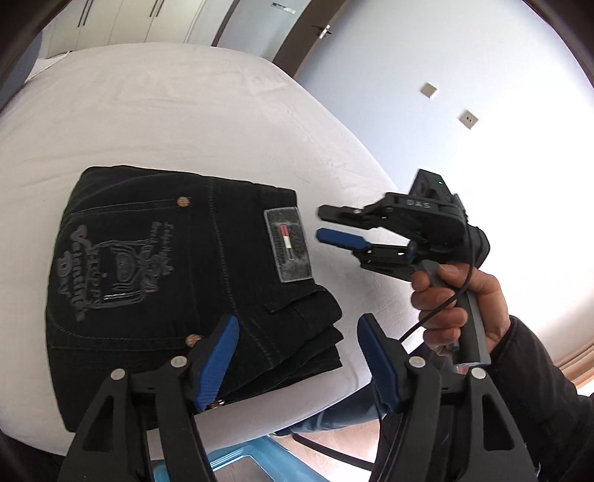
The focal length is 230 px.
- Depth of point (289,69) from the viewer?
- 1804 millimeters
- Tell me the distance from the camera to the white bed near (167,111).
- 333 millimeters
- camera to point (267,276) longer than camera to point (160,320)? Reply YES or NO.
- YES
- Quick one: depth of point (421,230)?
- 188 millimeters
- Let me know the depth of point (473,189).
- 948 millimeters
- please estimate depth for point (334,280)
- 277 millimeters
- is point (227,95) further away than 240 millimeters from cam
Reply YES or NO.
- YES
